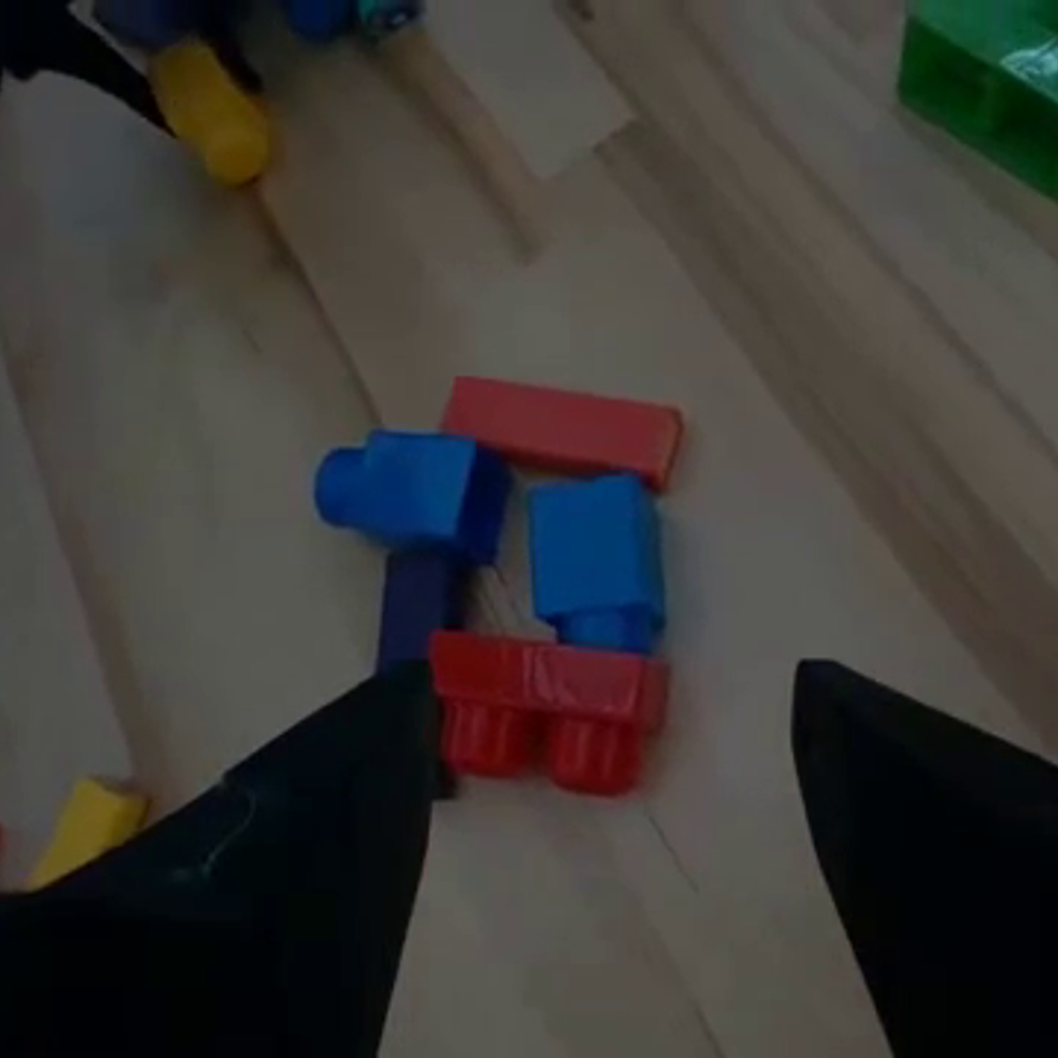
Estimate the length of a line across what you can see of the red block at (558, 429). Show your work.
Actual span ≈ 7.7 cm
Edges: (448, 410), (676, 451)
Span in pixels = sqrt((676 - 448)^2 + (451 - 410)^2) = 232 px
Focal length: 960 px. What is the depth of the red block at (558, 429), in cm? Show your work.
Depth = focal length * actual span / span in pixels = 960 * 7.7 / 232 = 31.9 cm
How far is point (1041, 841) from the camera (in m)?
0.065
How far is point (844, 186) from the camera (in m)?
0.306
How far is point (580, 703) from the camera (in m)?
0.255
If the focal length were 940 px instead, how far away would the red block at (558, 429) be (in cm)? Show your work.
Depth = focal length * actual span / span in pixels = 940 * 7.7 / 232 = 31.2 cm
